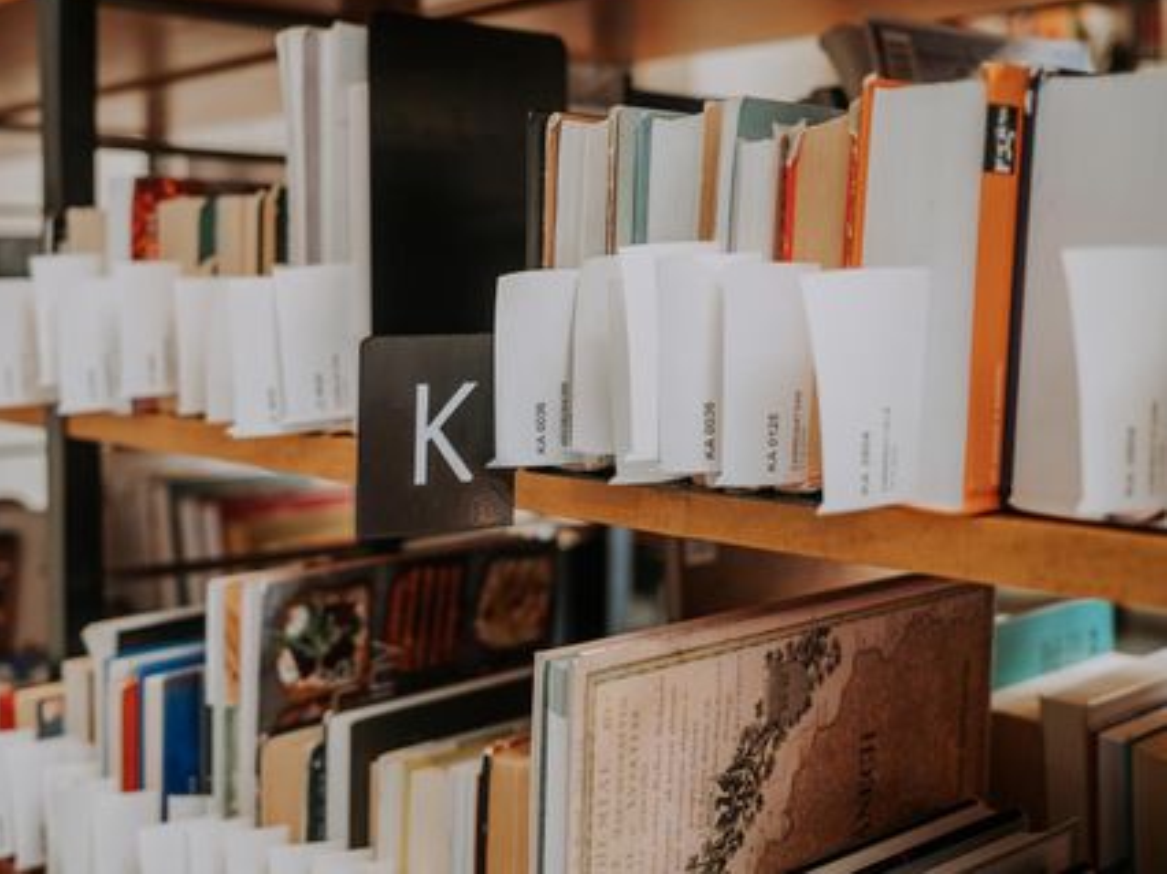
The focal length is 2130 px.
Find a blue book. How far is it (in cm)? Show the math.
Location: (173, 730)
Endpoints: (165, 809), (176, 669)
Size in the image = sqrt((176 - 165)**2 + (809 - 669)**2) = 140 px
Actual size ~ 12.9 cm
Depth = focal length * actual size / size in the image = 2130 * 12.9 / 140 = 196.3 cm
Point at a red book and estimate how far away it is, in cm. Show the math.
Location: (132, 735)
Endpoints: (132, 678), (132, 790)
Size in the image = 790 - 678 = 112 px
Actual size ~ 10.5 cm
Depth = focal length * actual size / size in the image = 2130 * 10.5 / 112 = 199.7 cm
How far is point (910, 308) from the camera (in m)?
1.363
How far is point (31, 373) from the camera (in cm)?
209.5
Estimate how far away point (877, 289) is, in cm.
135.4
